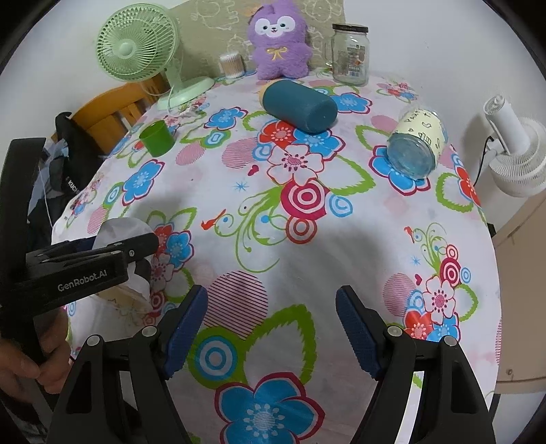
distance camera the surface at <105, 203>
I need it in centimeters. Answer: 27.6 centimeters.
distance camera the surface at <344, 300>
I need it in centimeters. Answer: 10.1 centimeters.
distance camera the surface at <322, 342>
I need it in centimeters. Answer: 14.0 centimeters.
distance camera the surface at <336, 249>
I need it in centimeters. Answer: 17.4 centimeters.
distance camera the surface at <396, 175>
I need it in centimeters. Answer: 20.4 centimeters.
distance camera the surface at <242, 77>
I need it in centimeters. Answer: 43.6 centimeters.
